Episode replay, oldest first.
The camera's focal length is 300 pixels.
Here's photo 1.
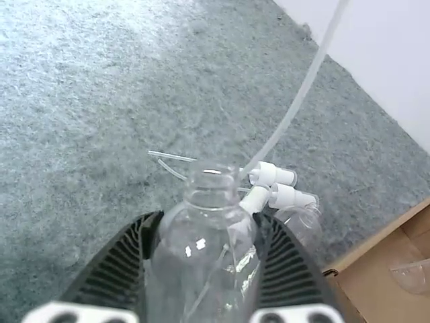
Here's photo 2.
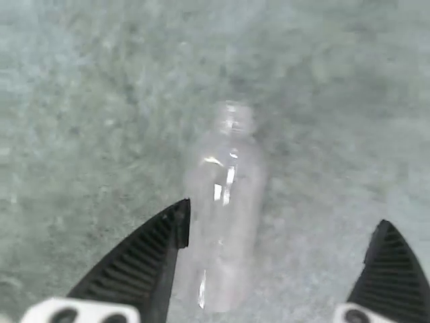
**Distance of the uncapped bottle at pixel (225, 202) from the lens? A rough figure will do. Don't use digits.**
seven inches

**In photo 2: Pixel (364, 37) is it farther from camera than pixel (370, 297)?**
yes

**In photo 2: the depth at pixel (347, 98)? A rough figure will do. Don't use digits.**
seven inches

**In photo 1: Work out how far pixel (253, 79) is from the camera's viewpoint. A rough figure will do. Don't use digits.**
sixteen inches

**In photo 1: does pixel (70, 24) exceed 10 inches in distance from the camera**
yes

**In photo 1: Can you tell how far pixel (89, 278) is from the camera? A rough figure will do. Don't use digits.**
three inches

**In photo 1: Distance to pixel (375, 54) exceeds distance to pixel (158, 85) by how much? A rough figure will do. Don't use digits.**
five inches

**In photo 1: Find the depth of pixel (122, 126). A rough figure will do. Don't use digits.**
eleven inches

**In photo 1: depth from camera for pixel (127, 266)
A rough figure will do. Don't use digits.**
four inches

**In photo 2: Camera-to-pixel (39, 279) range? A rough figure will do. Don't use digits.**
seven inches

